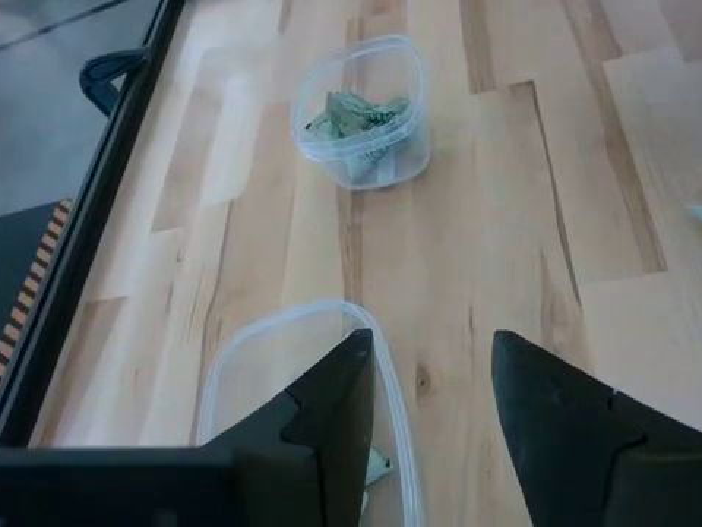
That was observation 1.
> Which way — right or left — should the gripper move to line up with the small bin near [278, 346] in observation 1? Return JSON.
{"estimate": "left"}
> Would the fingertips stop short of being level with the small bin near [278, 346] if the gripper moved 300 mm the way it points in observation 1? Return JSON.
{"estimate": false}
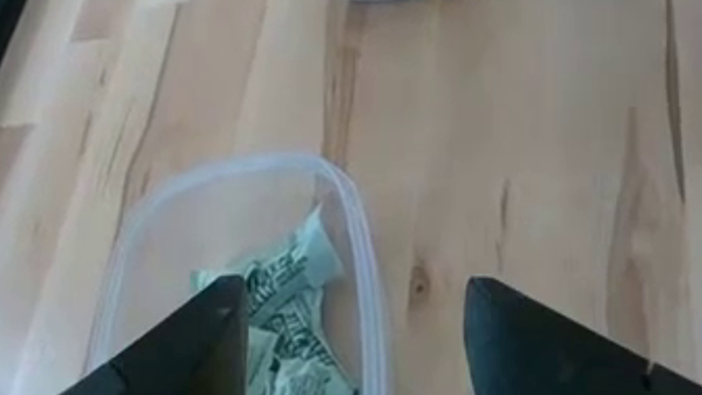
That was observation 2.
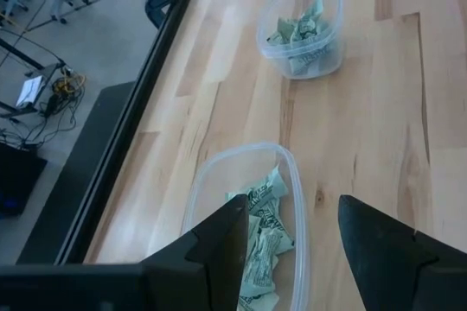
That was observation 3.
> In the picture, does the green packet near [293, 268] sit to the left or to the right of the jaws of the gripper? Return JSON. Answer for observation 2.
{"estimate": "left"}
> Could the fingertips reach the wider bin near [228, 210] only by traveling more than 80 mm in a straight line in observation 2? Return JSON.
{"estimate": true}
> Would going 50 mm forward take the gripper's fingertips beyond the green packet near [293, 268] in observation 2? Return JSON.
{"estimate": false}
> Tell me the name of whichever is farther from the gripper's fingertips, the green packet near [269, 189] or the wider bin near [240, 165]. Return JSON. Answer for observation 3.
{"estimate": "wider bin"}
